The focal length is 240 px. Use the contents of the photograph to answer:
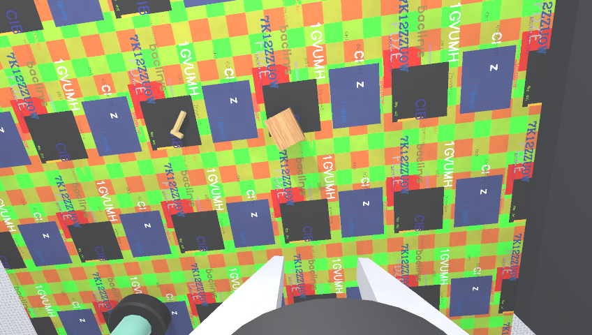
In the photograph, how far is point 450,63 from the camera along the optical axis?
285mm

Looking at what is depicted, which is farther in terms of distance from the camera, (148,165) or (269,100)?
(148,165)

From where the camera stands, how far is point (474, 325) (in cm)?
38.3

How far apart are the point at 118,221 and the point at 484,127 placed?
51.4cm

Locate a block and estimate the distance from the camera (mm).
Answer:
(284,129), 280 mm

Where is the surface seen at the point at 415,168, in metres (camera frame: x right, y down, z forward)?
(0.159, 0.001, 0.319)

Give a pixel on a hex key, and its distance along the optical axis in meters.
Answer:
[179, 125], 0.306 meters

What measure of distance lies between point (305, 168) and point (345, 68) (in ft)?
0.436

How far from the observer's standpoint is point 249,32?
0.282 meters

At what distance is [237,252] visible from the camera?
1.176ft

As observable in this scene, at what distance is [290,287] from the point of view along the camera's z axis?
0.372 metres

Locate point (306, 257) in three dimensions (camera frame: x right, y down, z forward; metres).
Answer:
(0.015, 0.133, 0.358)

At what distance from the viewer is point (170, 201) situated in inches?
13.36

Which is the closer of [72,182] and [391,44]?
[391,44]

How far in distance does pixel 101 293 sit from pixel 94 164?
215 millimetres

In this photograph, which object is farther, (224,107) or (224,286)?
(224,286)

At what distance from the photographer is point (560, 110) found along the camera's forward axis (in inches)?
13.10

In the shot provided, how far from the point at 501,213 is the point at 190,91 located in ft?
1.462

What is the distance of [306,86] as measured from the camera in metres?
0.296
